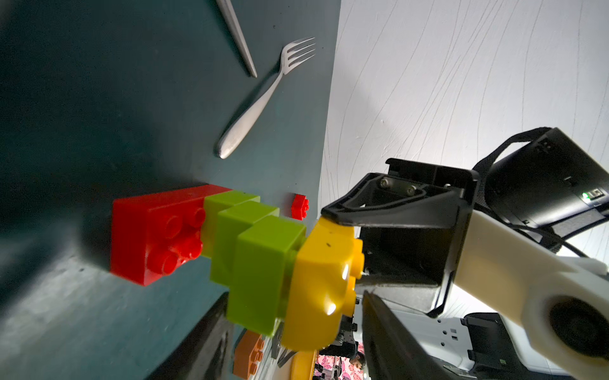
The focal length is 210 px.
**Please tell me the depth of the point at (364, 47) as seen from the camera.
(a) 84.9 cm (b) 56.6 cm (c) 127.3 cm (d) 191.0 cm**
(b)

